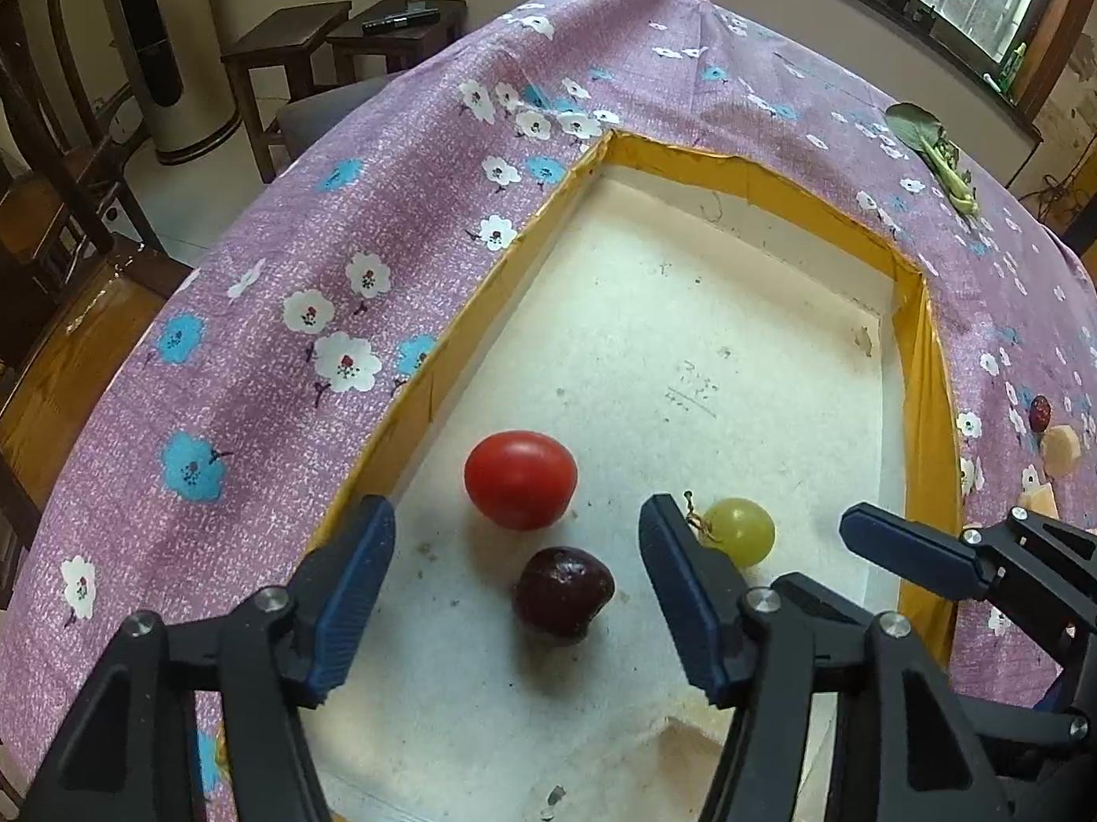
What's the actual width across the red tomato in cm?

3.2

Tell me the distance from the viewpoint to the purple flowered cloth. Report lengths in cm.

13.1

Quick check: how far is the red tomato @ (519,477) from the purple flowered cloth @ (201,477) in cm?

10.4

